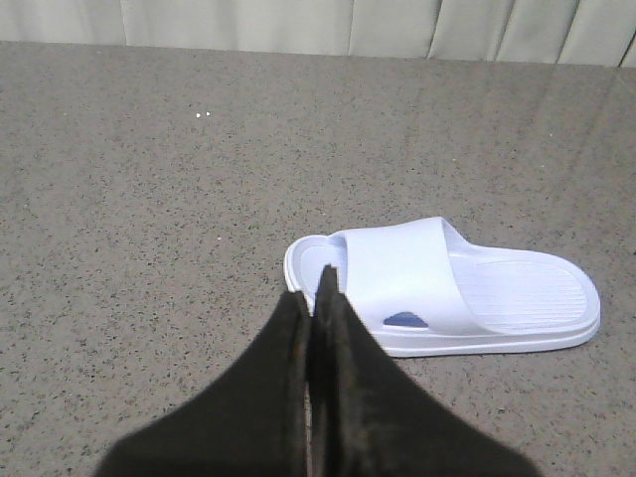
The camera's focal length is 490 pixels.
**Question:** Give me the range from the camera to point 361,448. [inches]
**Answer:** It's 2.4in away.

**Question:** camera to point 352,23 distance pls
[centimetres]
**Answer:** It's roughly 68.8cm from the lens.

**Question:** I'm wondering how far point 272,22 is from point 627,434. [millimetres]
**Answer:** They're about 615mm apart.

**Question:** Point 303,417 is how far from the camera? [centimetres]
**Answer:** Its depth is about 7.8cm.

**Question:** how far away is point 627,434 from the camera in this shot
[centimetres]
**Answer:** Roughly 31.3cm.

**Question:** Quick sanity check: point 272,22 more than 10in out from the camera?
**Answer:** yes

